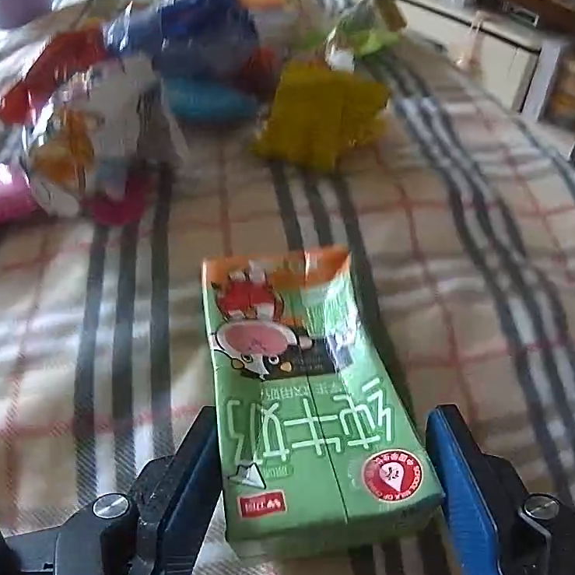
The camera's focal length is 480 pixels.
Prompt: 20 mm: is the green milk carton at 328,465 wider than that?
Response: Yes

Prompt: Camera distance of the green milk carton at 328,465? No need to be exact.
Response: ~10 cm

